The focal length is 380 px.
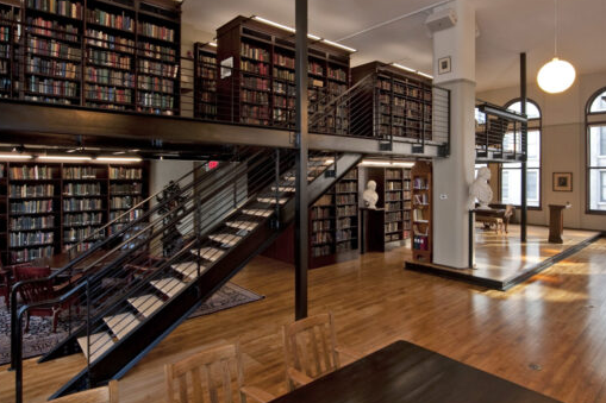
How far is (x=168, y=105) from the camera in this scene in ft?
21.0

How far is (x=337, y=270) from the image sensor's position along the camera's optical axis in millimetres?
7347

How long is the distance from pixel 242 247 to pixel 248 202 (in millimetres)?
1021

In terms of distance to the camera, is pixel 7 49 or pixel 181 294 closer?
pixel 181 294

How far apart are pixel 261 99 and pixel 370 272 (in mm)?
3852

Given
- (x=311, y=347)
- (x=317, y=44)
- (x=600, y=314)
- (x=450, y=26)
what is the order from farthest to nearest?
(x=317, y=44)
(x=450, y=26)
(x=600, y=314)
(x=311, y=347)

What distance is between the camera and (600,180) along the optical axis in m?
11.2

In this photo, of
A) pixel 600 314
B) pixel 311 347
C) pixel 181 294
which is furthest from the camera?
pixel 600 314

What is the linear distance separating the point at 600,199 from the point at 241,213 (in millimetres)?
11491

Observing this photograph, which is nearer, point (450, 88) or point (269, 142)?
point (269, 142)

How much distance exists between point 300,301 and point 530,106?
11.9m

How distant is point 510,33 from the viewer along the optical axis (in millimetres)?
7870

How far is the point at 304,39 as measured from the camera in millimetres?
3948

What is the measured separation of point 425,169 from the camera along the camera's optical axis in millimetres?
7415

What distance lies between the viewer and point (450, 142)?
22.3 feet

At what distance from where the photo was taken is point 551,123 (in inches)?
466

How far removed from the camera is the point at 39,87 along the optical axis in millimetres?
5353

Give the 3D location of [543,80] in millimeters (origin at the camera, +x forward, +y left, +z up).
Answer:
(4098, -2671, 1358)

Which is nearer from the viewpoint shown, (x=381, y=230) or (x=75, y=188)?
(x=75, y=188)

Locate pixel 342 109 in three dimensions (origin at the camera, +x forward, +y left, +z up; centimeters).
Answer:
(886, -94, 220)

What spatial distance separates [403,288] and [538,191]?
29.3ft

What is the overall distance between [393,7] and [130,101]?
4.86 meters

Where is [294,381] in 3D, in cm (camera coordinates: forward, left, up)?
(224, 4, -100)
